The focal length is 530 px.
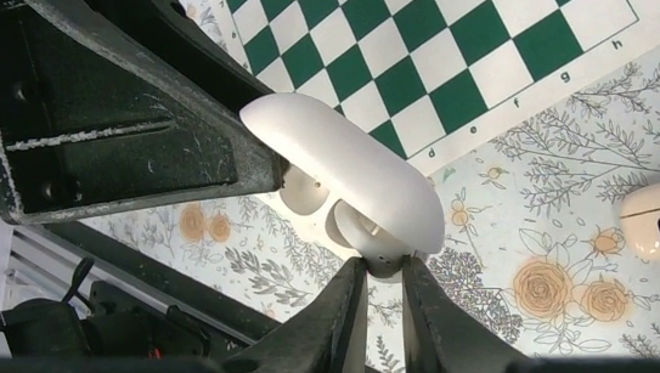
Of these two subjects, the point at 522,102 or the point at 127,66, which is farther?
the point at 522,102

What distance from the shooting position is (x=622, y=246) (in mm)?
319

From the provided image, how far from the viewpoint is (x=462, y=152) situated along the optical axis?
386 mm

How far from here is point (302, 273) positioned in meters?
0.474

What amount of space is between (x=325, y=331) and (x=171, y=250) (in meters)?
0.517

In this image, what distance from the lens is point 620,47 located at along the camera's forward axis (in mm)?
324

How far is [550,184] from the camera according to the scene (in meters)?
0.348

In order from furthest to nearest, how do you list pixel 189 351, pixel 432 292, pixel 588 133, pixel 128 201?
1. pixel 189 351
2. pixel 588 133
3. pixel 128 201
4. pixel 432 292

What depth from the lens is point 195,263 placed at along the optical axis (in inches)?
21.94

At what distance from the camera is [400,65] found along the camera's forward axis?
1.379ft

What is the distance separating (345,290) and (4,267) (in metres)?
0.819

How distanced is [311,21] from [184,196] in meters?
0.347

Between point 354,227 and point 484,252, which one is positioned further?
point 484,252

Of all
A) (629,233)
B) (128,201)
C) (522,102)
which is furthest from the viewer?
(522,102)

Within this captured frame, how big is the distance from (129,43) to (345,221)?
0.082 metres

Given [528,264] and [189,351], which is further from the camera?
[189,351]

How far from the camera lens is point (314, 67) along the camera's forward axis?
47.2 centimetres

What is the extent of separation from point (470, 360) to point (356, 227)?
2.98 inches

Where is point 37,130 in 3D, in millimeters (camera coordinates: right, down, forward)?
(-88, -17, 169)

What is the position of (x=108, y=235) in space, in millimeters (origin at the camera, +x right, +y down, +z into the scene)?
(-259, 58, 647)

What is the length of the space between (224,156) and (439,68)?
11.06 inches

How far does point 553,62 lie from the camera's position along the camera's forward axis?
1.145ft

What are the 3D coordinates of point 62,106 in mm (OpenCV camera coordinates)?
(-81, -24, 170)
